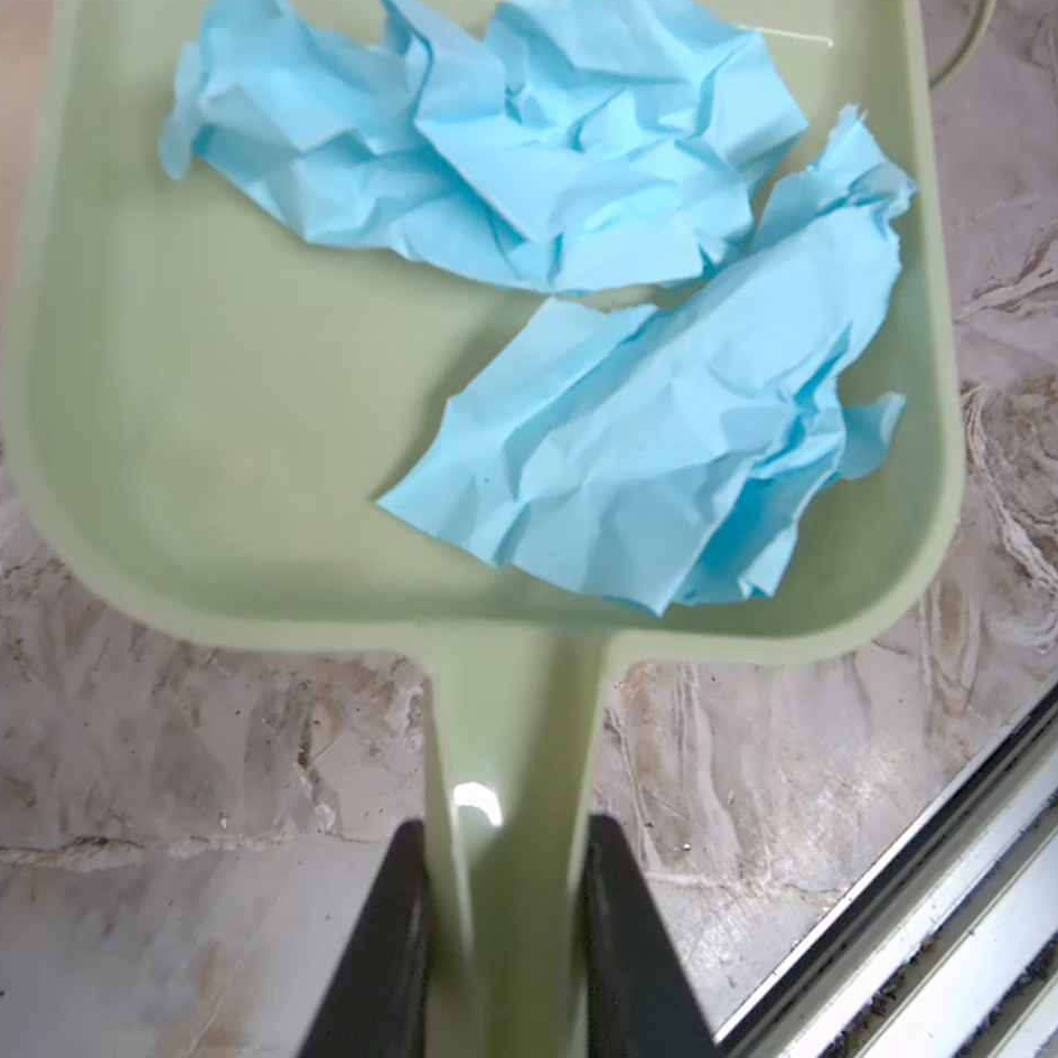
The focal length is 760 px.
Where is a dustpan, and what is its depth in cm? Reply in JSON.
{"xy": [233, 373], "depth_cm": 11.0}
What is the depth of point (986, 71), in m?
0.416
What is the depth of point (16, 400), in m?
0.083
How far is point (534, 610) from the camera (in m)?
0.105
